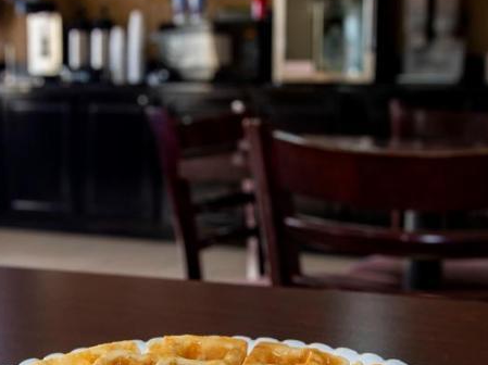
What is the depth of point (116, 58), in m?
6.055
